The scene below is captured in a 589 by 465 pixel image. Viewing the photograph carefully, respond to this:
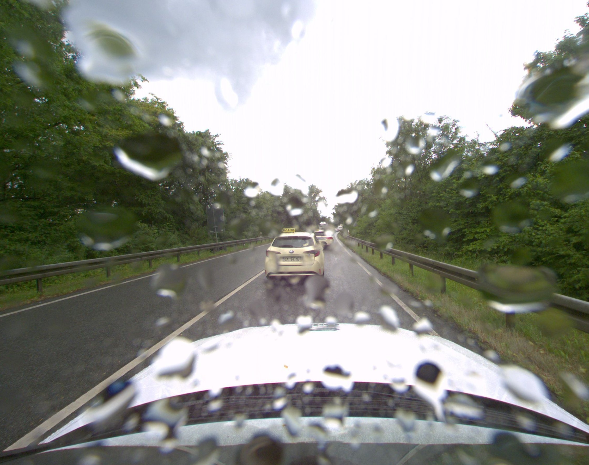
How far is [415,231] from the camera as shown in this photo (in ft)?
51.3

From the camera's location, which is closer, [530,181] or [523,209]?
[530,181]

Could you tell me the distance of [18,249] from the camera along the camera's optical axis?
28.1 ft

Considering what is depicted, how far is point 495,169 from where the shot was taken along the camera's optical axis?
27.8 ft

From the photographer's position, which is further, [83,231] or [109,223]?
[109,223]

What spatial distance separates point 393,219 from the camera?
61.8 ft

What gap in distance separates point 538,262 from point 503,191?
143 inches

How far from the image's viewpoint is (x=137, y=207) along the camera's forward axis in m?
18.4

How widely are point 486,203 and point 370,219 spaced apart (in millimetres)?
19914

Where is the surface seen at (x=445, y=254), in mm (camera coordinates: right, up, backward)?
(7417, -1077, -11827)

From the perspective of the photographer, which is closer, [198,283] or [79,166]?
[198,283]

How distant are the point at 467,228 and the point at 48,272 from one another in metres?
14.3

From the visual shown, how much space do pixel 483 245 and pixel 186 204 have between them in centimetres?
1727

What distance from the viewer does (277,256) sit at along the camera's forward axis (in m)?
6.95

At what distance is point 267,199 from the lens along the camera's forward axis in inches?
1752

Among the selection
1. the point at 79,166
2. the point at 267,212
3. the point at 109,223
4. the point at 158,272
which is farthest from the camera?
the point at 267,212

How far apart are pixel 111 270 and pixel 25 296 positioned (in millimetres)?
4373

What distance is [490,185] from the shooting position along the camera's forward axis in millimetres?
8951

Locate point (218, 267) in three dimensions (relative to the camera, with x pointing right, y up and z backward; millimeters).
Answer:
(-3128, -1416, -10868)

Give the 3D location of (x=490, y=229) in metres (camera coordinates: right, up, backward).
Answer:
(7.58, 0.12, -9.14)

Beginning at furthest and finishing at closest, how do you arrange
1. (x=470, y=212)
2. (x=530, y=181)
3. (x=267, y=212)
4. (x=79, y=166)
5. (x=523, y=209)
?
(x=267, y=212) > (x=79, y=166) > (x=470, y=212) > (x=523, y=209) > (x=530, y=181)

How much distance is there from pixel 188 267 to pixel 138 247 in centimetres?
397

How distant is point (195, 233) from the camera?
1942cm
